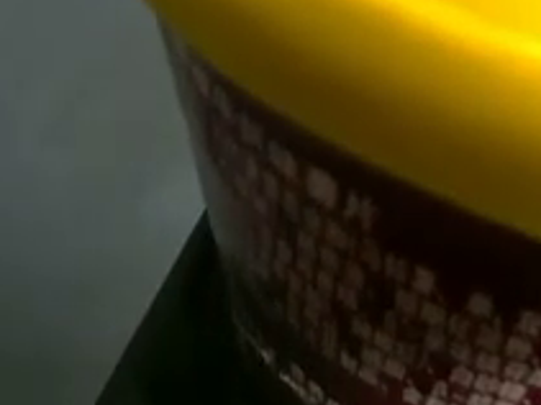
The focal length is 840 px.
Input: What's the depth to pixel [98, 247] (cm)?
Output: I'd say 27.1 cm.
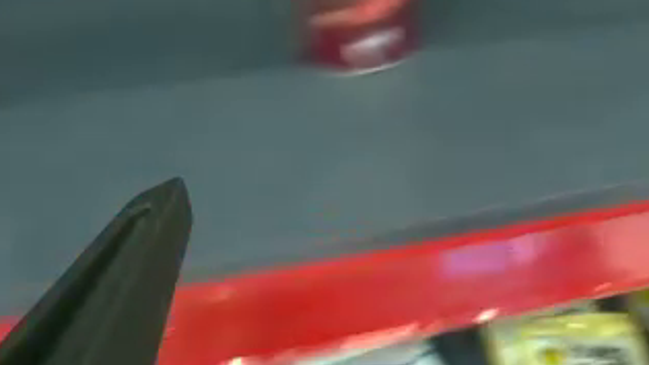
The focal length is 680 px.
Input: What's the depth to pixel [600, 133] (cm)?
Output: I'd say 31.7 cm.
